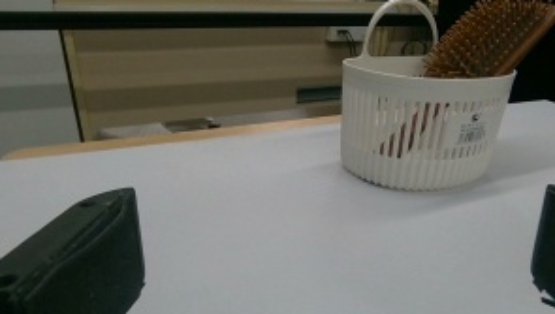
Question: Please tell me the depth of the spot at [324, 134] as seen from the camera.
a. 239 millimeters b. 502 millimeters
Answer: b. 502 millimeters

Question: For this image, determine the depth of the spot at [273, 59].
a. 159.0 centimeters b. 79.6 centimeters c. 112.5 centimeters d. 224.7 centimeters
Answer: a. 159.0 centimeters

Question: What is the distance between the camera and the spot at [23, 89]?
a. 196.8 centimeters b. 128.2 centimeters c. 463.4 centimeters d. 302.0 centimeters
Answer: b. 128.2 centimeters

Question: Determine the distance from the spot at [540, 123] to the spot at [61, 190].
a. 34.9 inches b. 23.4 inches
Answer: b. 23.4 inches

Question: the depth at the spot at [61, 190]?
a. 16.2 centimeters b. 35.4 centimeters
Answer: b. 35.4 centimeters

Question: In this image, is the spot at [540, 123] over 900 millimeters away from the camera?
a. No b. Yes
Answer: a. No

